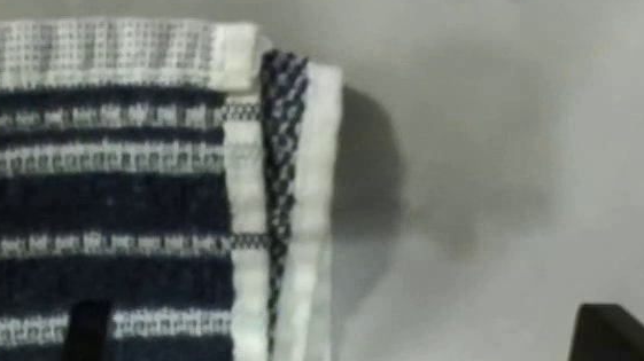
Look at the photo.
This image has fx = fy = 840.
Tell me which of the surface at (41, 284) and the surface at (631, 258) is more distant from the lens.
The farther one is the surface at (631, 258).
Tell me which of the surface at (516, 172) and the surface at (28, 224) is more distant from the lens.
The farther one is the surface at (516, 172).
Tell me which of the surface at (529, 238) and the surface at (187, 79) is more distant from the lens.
The farther one is the surface at (529, 238).
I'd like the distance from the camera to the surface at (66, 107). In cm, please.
16.8 centimeters or so.
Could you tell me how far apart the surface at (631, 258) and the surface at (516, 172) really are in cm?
Roughly 3.7 centimeters.
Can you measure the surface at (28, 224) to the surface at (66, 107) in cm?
It's about 2.6 centimeters.
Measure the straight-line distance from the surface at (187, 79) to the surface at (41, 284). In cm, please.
The distance is about 5.5 centimeters.
